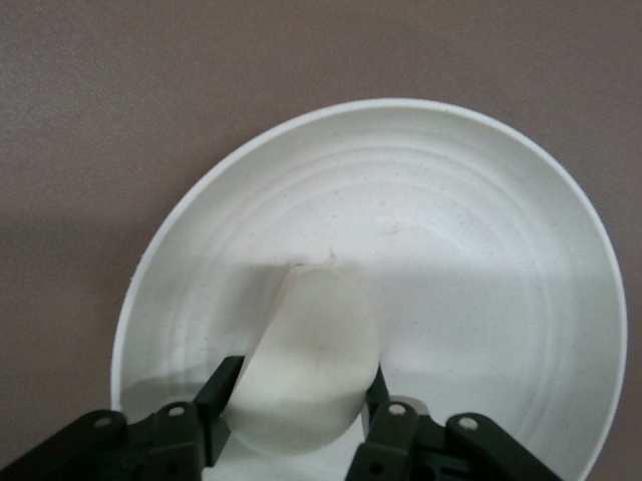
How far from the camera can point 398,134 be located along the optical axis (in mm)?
140

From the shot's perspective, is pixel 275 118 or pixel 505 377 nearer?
pixel 275 118

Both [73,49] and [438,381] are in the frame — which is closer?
[73,49]

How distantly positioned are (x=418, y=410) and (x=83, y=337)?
12.2 cm

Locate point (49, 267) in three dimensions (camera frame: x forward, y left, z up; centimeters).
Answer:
(13.8, 9.8, -0.8)

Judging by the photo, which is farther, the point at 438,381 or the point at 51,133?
the point at 438,381

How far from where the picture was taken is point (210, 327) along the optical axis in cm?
14.5

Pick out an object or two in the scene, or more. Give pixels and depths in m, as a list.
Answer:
- bun (309, 365): 0.124 m

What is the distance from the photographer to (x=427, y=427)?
113 millimetres

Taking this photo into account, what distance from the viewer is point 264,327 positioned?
12.7 centimetres

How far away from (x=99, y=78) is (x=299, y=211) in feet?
0.274

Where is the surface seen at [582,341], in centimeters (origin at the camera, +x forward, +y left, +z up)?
(16.6, -11.1, -4.2)

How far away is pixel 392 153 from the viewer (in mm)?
145

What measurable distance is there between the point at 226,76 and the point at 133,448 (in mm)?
124

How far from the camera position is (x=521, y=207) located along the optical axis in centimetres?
15.6

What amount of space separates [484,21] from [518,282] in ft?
0.361

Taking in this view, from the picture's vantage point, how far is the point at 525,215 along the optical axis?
0.516 ft

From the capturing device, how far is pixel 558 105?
0.169m
